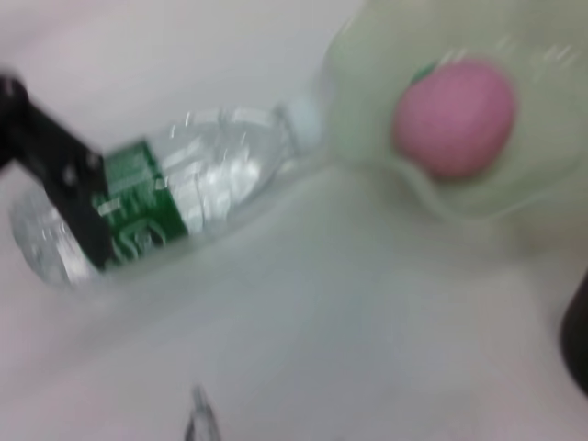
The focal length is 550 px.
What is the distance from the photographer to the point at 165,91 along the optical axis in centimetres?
42.0

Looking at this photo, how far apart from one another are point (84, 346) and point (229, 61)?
9.27 inches

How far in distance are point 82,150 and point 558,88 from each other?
0.286 m

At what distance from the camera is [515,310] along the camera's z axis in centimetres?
28.1

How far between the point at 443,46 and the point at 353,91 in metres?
0.082

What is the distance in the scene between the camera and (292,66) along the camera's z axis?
0.413 meters

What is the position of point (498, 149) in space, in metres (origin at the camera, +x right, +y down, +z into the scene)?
(0.106, -0.039, 0.299)

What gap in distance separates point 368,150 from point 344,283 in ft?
0.244

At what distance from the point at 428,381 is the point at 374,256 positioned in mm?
74

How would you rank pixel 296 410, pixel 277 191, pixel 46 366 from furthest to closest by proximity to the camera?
1. pixel 277 191
2. pixel 46 366
3. pixel 296 410

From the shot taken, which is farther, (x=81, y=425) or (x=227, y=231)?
(x=227, y=231)

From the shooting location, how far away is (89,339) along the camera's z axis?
310 millimetres

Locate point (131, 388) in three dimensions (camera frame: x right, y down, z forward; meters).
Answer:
(-0.087, 0.086, 0.290)

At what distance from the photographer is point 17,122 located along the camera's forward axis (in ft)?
0.714

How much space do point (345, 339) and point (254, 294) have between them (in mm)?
58

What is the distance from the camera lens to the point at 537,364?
265mm

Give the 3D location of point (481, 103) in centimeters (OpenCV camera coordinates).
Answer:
(9.3, -6.1, 28.6)

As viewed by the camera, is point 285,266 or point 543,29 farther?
point 543,29

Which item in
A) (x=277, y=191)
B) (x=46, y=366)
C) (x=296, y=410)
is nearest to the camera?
(x=296, y=410)

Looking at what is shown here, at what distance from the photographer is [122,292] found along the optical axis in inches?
12.77

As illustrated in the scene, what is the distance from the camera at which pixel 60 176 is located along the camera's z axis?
22.0 centimetres

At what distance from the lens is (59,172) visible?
0.220 m

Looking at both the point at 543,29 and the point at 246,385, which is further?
the point at 543,29
